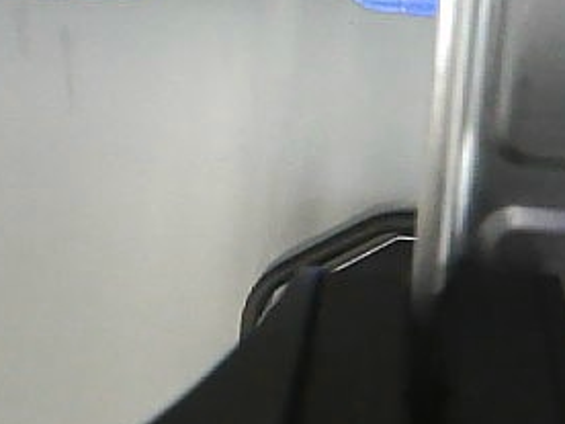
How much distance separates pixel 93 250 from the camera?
94.5 centimetres

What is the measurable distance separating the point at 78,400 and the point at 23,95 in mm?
283

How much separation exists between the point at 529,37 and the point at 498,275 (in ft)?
0.106

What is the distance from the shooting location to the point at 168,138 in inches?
36.31

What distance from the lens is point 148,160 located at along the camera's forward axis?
927 millimetres

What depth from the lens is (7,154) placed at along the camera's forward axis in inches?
36.95

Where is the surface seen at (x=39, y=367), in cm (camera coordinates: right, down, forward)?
(-21.6, 13.9, 97.1)

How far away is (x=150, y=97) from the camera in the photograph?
0.916 m

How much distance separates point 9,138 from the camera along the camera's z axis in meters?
0.936

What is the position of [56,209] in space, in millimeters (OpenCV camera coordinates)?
(-200, -3, 942)

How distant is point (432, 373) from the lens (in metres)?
0.098

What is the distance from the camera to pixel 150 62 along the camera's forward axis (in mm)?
910

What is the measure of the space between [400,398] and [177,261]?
85.9 cm

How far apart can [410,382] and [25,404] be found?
36.71 inches

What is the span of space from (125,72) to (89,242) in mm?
157

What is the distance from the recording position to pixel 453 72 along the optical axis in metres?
0.122

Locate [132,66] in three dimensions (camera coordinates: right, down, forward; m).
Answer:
(-0.132, -0.129, 0.912)

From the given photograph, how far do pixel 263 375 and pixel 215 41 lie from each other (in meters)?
0.830
